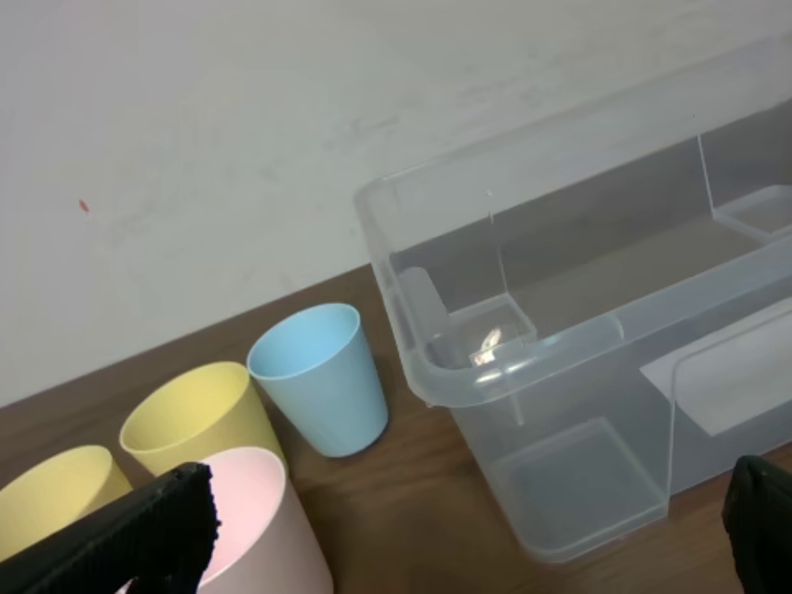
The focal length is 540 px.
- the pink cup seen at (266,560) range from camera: 21.8 centimeters
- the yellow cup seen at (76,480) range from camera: 30.6 centimeters
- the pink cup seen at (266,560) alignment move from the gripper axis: 7.8 centimeters to the left, 12.0 centimeters down
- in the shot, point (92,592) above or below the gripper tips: below
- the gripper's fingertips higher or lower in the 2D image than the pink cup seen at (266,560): higher
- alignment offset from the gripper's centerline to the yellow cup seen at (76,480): 22.1 centimeters to the left, 15.7 centimeters down
